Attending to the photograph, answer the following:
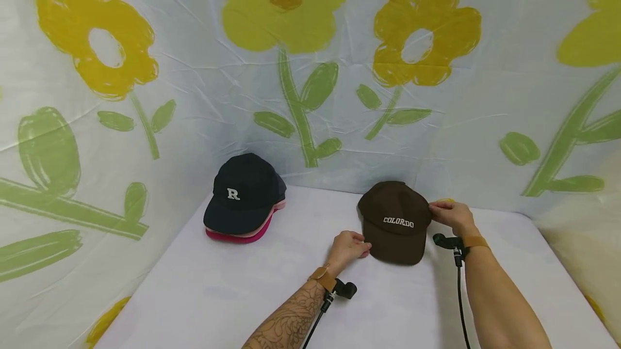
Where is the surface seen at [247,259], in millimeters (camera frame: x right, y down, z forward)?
(-160, 242, 581)

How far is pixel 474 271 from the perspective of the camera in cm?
41.4

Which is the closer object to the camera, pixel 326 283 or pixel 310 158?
pixel 326 283

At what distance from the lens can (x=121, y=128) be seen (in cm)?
43.8

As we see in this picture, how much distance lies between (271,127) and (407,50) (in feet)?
1.233

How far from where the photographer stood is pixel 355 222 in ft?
2.189

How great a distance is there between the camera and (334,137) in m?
0.606

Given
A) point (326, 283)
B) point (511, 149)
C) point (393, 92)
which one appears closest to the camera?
point (326, 283)

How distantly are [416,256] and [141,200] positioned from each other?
2.190ft

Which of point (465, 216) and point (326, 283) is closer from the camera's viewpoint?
point (326, 283)

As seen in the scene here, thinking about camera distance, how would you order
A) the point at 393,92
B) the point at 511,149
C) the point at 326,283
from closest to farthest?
the point at 326,283, the point at 393,92, the point at 511,149

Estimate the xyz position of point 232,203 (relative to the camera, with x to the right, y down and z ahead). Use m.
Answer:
(-0.201, 0.083, 0.591)

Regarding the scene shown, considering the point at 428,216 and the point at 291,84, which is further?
the point at 428,216

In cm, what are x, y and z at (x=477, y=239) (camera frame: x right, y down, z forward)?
(34.0, 14.8, 46.1)

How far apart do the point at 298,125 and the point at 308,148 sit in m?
0.080

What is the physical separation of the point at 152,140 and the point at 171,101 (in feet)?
0.359

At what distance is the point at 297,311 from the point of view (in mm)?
391

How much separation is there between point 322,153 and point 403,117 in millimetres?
235

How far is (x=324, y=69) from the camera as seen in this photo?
0.494m

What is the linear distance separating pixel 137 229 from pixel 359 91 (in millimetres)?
597

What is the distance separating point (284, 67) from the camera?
50.0 cm

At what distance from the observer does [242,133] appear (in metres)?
0.660

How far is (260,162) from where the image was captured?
0.617 meters
